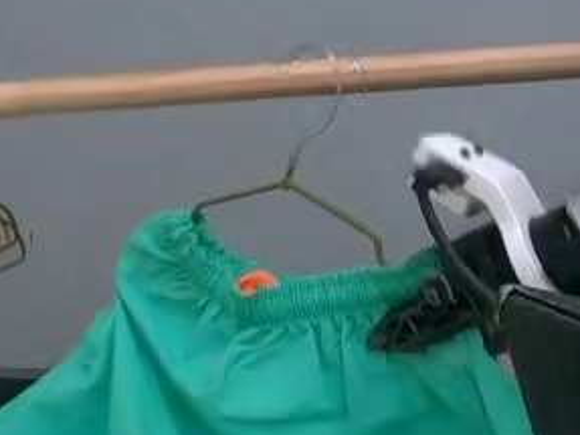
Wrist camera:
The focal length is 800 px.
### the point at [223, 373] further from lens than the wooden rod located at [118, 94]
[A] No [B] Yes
A

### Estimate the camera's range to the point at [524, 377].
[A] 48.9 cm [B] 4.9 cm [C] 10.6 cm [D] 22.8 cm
C

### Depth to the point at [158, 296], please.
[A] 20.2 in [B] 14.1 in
A

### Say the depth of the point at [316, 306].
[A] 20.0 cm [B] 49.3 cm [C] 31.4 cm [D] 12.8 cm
B

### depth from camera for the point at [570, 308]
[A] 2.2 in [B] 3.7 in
B

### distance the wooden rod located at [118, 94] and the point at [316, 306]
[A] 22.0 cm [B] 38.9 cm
A

